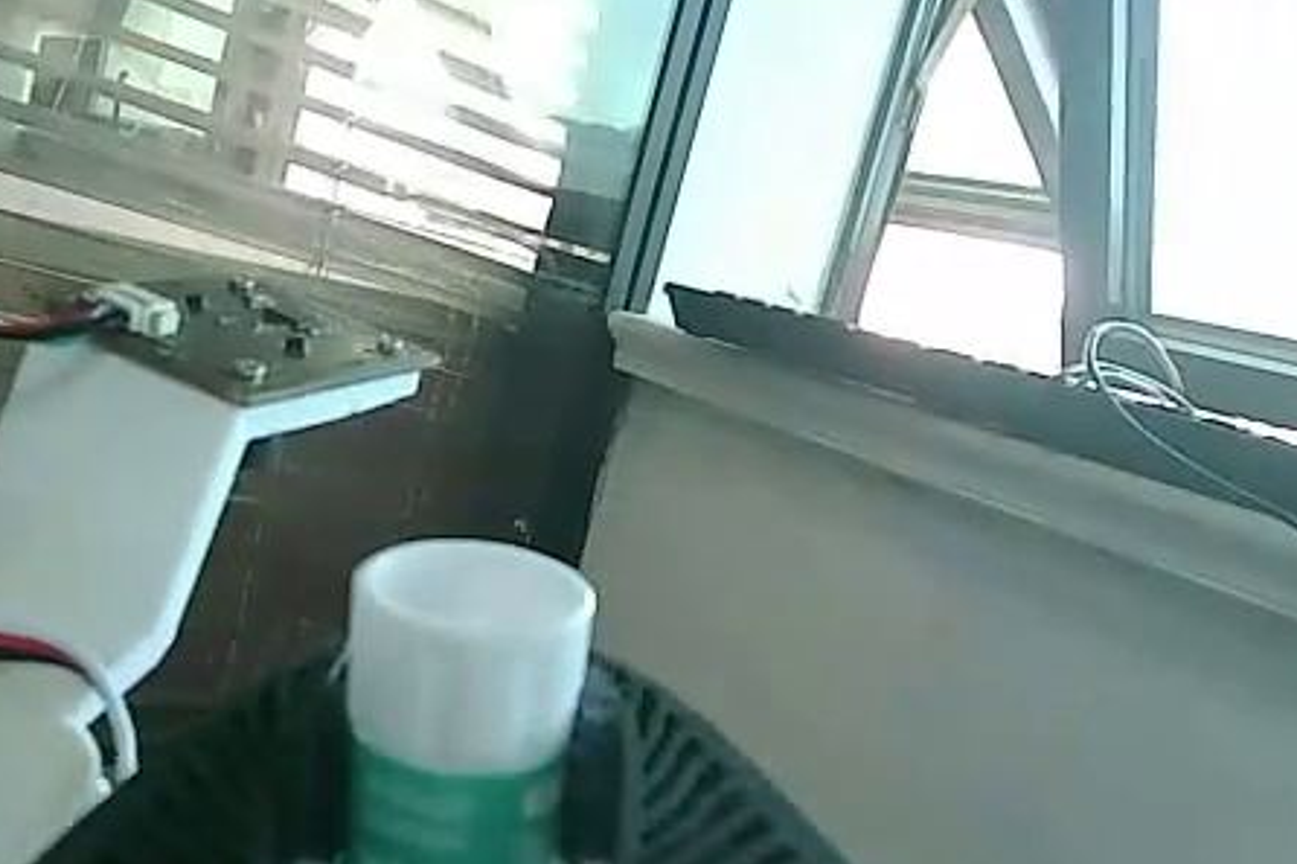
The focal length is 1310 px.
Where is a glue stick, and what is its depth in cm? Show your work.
Pixel: (469, 632)
Edge pixels: (349, 831), (555, 843)
Size in the image = √((555 − 349)² + (843 − 831)²) = 206 px
True size ≈ 1.8 cm
Depth = focal length × true size ÷ size in the image = 1310 × 1.8 ÷ 206 = 11.4 cm
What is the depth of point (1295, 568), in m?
0.424
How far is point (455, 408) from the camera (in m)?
0.731
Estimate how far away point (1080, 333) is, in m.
0.884
